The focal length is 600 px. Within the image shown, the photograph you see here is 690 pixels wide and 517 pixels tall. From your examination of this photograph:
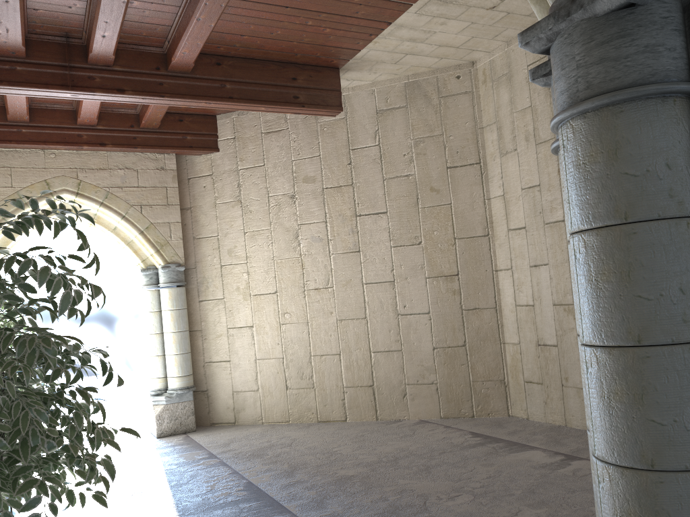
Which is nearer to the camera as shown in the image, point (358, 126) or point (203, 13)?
point (203, 13)

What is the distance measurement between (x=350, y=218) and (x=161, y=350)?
7.92 ft

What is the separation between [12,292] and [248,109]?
11.6 ft

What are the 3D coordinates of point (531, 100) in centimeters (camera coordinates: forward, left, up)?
(503, -157, 157)

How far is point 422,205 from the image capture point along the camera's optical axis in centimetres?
576

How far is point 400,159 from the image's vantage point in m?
5.82

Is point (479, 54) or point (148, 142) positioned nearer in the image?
point (479, 54)

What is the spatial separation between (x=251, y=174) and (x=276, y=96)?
4.27ft

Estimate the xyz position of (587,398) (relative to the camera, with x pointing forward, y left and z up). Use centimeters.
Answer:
(124, -50, -23)

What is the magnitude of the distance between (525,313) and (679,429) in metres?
4.29

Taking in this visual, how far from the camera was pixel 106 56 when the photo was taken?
437 centimetres

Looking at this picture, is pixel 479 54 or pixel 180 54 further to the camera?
pixel 479 54

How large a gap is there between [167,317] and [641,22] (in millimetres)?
5686

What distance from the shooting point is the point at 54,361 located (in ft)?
5.56

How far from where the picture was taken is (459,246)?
222 inches

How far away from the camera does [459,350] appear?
5.65 m

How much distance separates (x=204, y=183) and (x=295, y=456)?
3200 millimetres

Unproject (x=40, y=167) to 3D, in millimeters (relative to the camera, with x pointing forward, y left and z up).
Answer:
(5744, 2934, 1146)

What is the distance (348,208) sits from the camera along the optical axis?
598 centimetres

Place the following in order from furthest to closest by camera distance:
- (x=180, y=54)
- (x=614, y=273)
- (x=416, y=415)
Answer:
(x=416, y=415), (x=180, y=54), (x=614, y=273)

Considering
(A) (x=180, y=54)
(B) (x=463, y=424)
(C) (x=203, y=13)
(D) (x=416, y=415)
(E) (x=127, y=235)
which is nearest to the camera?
(C) (x=203, y=13)

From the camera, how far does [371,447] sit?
4.85m

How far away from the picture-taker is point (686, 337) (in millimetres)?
1094
